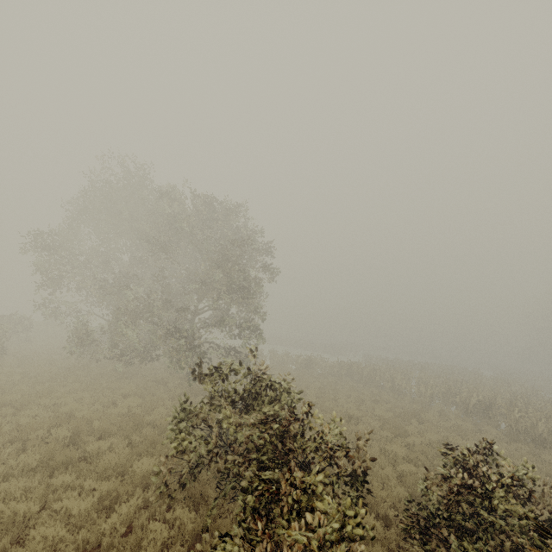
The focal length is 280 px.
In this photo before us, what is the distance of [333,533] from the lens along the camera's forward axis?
3.53 metres

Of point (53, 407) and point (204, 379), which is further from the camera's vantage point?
point (53, 407)

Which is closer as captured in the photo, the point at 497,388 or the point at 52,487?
the point at 52,487

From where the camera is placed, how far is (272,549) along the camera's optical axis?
3.48m

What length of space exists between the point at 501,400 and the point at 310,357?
15.1m

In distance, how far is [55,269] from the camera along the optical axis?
19016 millimetres

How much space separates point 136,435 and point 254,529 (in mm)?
7786

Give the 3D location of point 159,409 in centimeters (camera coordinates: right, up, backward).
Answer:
(-489, -557, -1154)

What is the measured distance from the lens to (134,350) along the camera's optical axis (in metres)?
17.6

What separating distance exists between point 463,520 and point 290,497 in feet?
12.9

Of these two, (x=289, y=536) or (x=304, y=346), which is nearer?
(x=289, y=536)

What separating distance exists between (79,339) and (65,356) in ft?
13.2

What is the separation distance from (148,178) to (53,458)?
17.6 metres

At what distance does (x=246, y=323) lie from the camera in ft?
51.1

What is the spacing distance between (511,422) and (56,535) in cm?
1885

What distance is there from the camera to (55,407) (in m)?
11.0

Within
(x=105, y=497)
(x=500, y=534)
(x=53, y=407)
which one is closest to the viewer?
(x=500, y=534)

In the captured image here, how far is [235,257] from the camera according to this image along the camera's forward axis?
16531 millimetres

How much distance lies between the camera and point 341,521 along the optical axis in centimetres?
342

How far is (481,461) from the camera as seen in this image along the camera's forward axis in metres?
5.95

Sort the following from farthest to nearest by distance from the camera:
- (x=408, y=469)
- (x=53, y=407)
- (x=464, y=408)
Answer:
1. (x=464, y=408)
2. (x=53, y=407)
3. (x=408, y=469)
